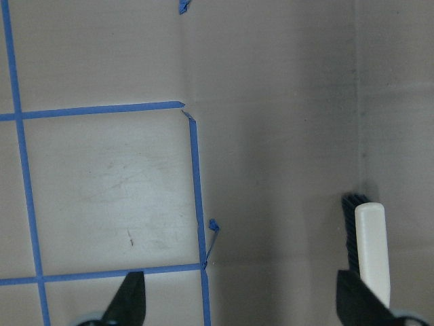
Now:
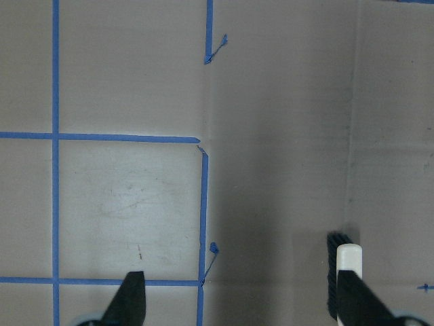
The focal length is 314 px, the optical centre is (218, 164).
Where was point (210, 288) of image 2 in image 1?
[214, 271]
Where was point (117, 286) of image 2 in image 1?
[110, 279]
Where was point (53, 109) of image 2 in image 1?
[12, 85]
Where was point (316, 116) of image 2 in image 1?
[315, 61]
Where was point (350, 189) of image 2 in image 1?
[363, 142]
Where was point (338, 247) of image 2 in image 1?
[356, 208]
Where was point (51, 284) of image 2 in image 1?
[35, 284]
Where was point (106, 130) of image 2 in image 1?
[76, 102]
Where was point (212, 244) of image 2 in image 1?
[211, 220]
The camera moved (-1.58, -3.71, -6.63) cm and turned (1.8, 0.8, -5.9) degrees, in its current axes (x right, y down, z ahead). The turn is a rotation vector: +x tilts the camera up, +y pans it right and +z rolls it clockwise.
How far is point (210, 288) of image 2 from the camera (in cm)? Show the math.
In image 1: (214, 271)
Lens distortion: small
Corrected for the turn = (214, 271) rotated by (-1.8, -0.8, 5.9) degrees = (198, 281)
Shift in x = 198 - 210 = -12 px
Pixels from centre = 198 - 218 = -20 px
Depth = (focal length * move right - pixels from centre * move ahead) / shift = (314 * (-1.58) - (-20) * (-6.63)) / (-12) = (-496.12 - 132.6) / (-12) = -628.72 / (-12) = 52.4 cm
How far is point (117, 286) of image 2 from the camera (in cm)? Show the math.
In image 1: (110, 279)
Lens distortion: small
Corrected for the turn = (110, 279) rotated by (-1.8, -0.8, 5.9) degrees = (92, 279)
Shift in x = 92 - 117 = -25 px
Pixels from centre = 92 - 218 = -126 px
Depth = (focal length * move right - pixels from centre * move ahead) / shift = (314 * (-1.58) - (-126) * (-6.63)) / (-25) = (-496.12 - 835.38) / (-25) = -1331.5 / (-25) = 53.3 cm
